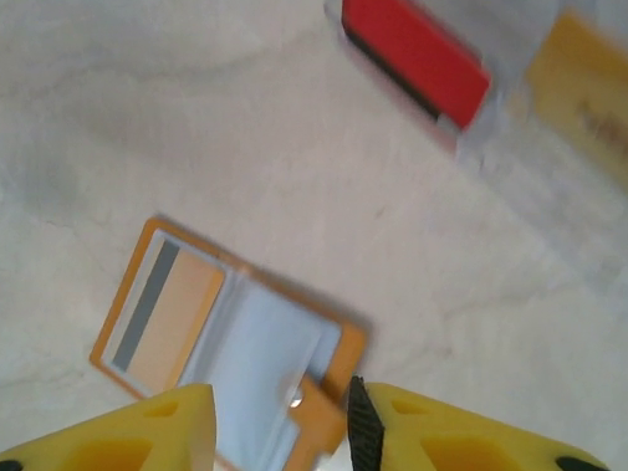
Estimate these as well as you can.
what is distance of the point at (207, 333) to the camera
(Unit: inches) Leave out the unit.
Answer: 10.8
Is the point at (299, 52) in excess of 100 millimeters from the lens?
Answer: yes
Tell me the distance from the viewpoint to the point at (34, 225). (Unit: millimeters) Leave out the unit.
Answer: 350
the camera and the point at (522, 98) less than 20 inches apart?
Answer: yes
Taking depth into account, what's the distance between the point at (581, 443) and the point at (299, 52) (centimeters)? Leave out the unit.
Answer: 24.0
